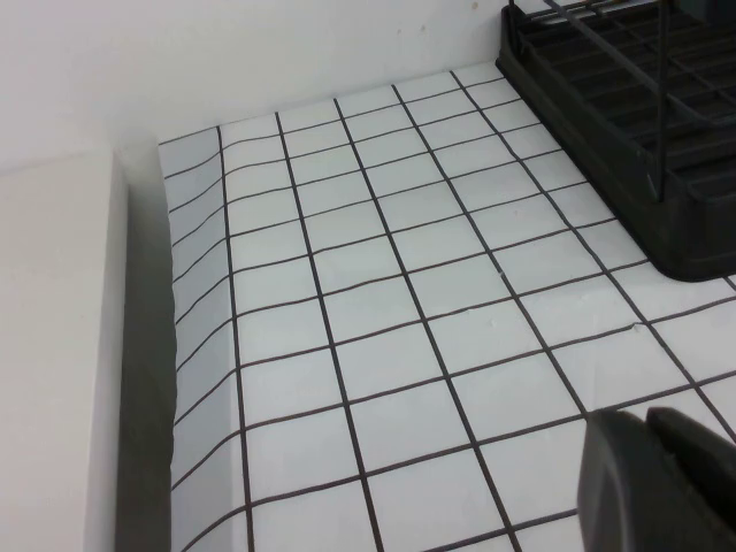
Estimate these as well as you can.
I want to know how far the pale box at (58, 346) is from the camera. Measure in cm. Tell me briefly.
Estimated at 39.5 centimetres.
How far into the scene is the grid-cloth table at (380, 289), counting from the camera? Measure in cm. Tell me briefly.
Somewhere near 39.7 centimetres.
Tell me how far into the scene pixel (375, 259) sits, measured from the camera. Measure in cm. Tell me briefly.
Its depth is about 41.8 centimetres.
